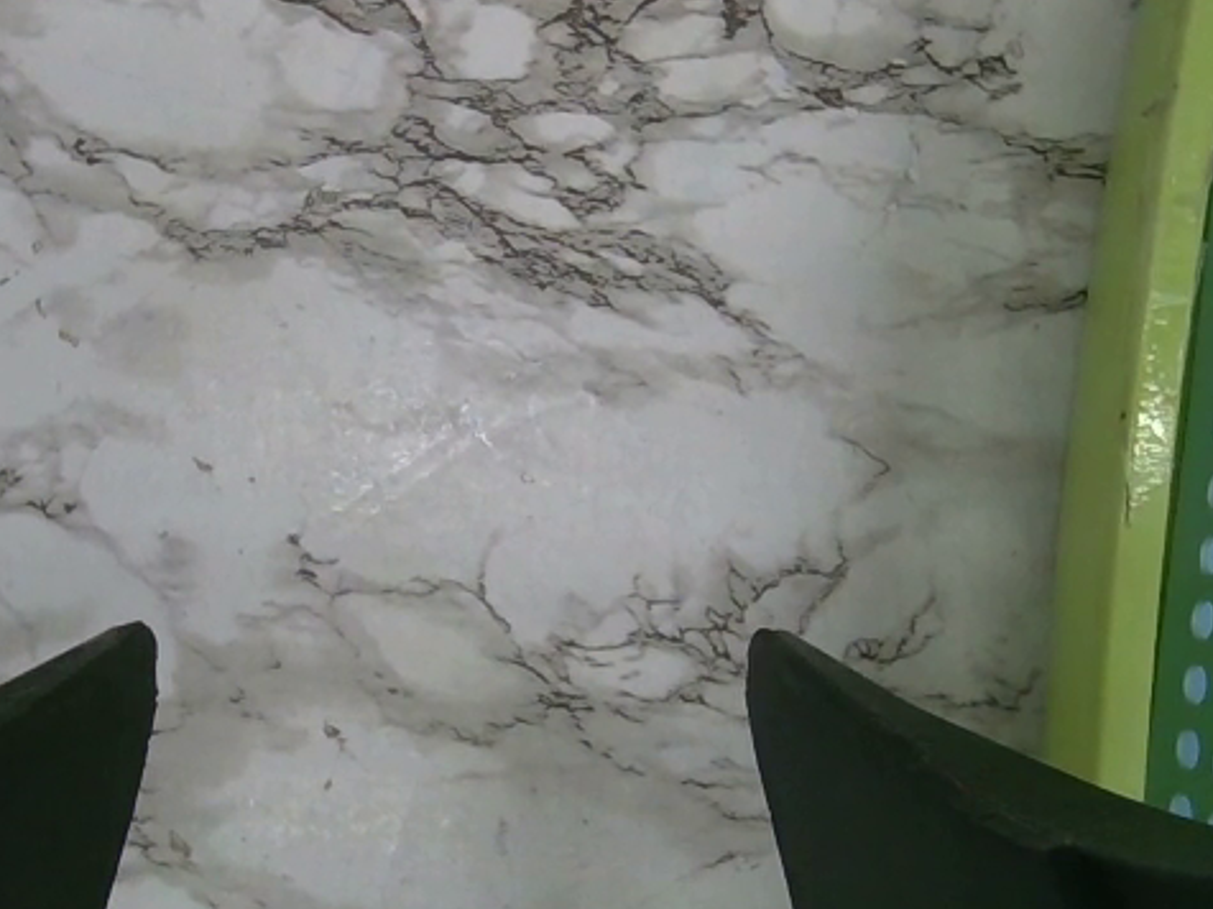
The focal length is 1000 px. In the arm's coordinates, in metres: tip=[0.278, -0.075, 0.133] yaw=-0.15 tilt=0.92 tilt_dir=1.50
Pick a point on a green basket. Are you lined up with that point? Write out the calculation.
Green basket: pixel (1124, 412)
Spot straight below the gripper: (512, 614)
Offset right in the image ≈ 0.119 m
Offset up in the image ≈ 0.041 m
Image right, in the arm's axes = (cos(yaw), sin(yaw)) = (cos(-0.15), sin(-0.15)) = (0.989, -0.149)
Image up, in the arm's axes = (-sin(yaw), cos(yaw)) = (0.149, 0.989)
Move = offset right · image right + offset up · image up = 0.119 · (0.989, -0.149) + 0.041 · (0.149, 0.989) = (0.124, 0.023) m
New position = tip + move = (0.278, -0.075) + (0.124, 0.023) = (0.402, -0.052) m
Distance to move = √(0.124² + 0.023²) = 0.126 m
Lined up (within 0.02 m)? 0.126 ≥ 0.02, so no
